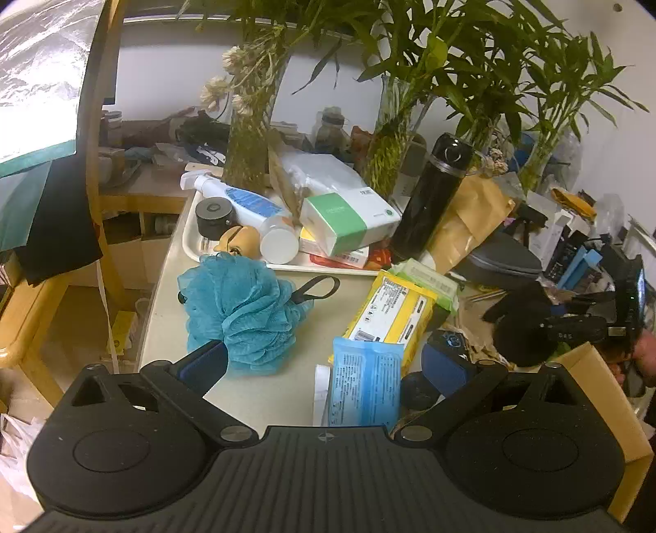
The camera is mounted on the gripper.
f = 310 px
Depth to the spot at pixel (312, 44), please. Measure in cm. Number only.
78.4
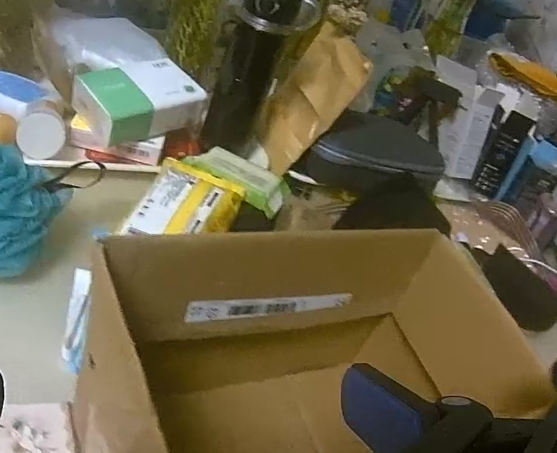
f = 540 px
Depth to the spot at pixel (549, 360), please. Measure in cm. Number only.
61.9
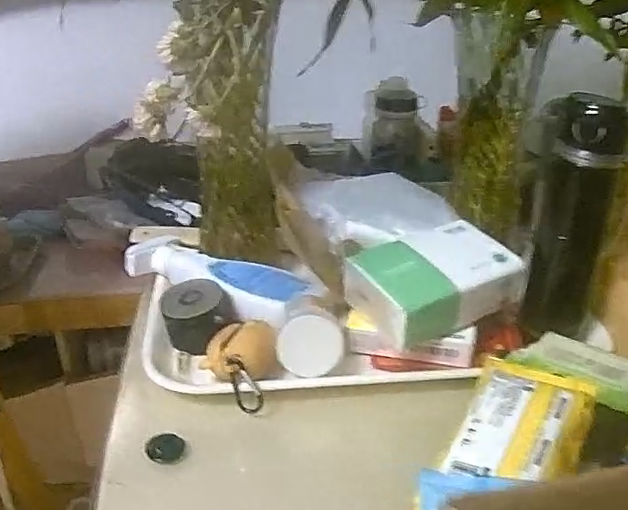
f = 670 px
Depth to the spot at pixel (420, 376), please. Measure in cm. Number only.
53.6
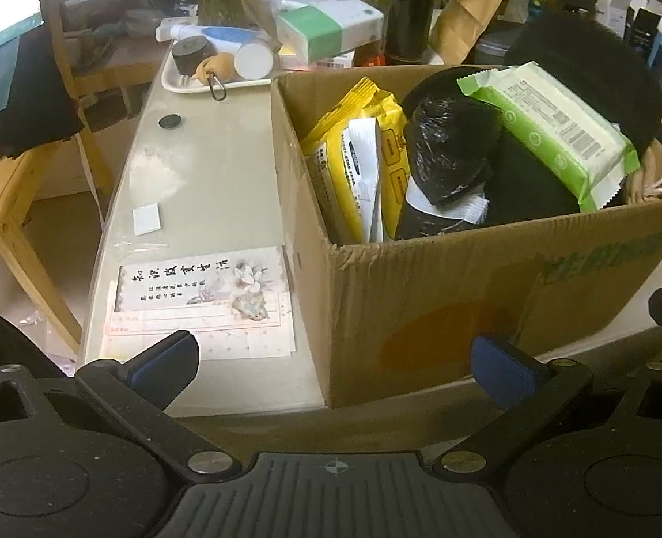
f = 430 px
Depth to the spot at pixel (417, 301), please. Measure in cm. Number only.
19.6
